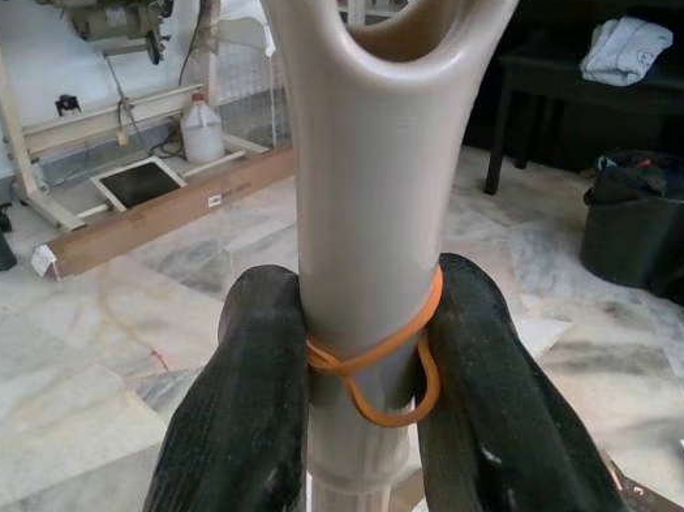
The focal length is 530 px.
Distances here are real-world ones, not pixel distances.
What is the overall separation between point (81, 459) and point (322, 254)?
1057 mm

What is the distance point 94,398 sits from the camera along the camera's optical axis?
105.5 cm

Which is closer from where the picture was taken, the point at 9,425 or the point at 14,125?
the point at 9,425

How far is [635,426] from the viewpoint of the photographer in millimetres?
1022

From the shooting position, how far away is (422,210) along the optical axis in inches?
3.12

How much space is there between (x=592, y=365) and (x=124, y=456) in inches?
37.75

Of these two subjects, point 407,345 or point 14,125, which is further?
point 14,125

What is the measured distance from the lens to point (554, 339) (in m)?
1.22

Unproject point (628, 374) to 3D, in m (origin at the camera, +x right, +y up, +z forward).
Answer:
(0.598, -0.248, 1.132)

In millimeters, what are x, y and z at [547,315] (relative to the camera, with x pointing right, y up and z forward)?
(489, -142, 1285)

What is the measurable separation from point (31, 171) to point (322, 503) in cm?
178.0

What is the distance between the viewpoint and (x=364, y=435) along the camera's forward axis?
0.09 meters

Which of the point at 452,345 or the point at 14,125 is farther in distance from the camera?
the point at 14,125

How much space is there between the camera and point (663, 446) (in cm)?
98.8

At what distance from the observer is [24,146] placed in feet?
5.06

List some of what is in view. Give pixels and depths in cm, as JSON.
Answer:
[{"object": "beige broom handle", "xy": [371, 211], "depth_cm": 7.0}]

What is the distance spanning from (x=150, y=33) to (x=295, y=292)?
1.61m

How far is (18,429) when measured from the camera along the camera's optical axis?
992 millimetres
